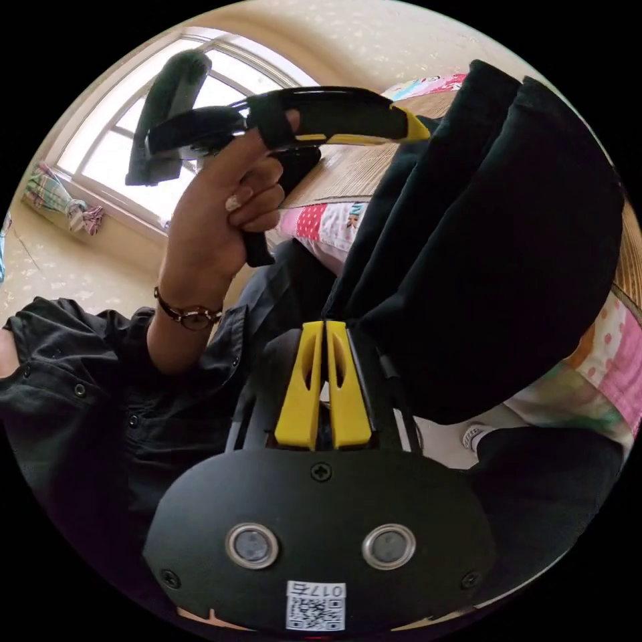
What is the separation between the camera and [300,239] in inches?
14.79

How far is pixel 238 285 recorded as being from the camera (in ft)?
4.360

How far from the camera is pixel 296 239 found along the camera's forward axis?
38.8 centimetres
